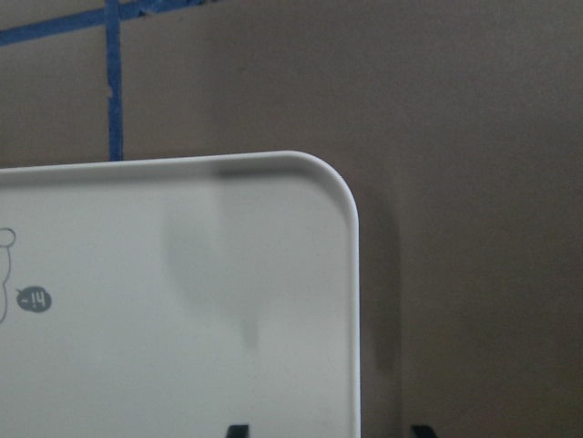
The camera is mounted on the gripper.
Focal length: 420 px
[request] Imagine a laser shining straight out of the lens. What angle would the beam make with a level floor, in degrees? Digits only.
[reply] 72
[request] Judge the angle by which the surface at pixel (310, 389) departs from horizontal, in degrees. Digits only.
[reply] 1
